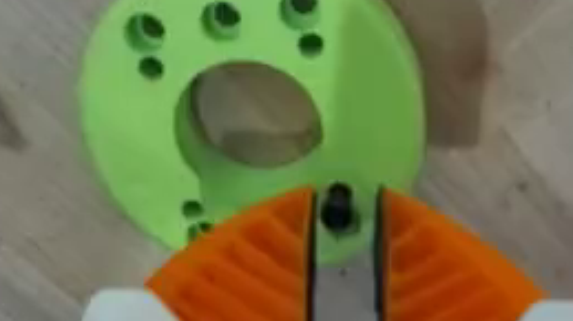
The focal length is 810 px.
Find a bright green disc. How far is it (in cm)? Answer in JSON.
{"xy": [259, 3], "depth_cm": 18.9}
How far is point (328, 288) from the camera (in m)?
0.247
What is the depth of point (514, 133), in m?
0.220
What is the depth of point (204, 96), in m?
0.219
